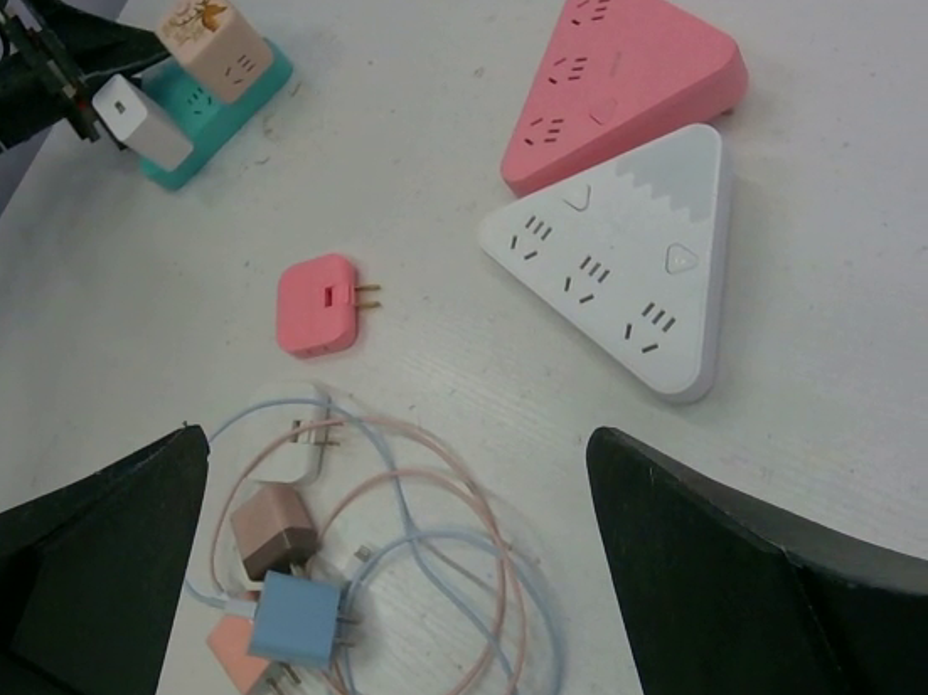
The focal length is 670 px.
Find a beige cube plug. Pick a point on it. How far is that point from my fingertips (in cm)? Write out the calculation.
Where the fingertips would meet: at (396, 443), depth: about 14.9 cm
Beige cube plug: at (208, 34), depth: about 47.4 cm
Forward = object depth - fingertip depth = 47.4 - 14.9 = 32.5 cm
Right of the fingertips: about -13.9 cm
Down from the fingertips: about -25.6 cm
Straight-line distance = sqrt(forward^2 + right^2 + down^2) = sqrt(32.5^2 + (-13.9)^2 + (-25.6)^2) = 43.6 cm
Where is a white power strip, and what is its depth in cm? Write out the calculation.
Position in the image: (618, 244)
Edges: (591, 170), (692, 399)
Apparent span = sqrt((692 - 591)^2 + (399 - 170)^2) = 250 px
True span: about 12.9 cm
Depth = focal length * true span / apparent span = 670 * 12.9 / 250 = 34.6 cm
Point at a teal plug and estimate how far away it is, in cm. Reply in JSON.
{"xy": [211, 122], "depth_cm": 53.3}
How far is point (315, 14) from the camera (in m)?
0.55
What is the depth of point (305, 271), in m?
0.45
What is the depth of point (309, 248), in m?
0.47
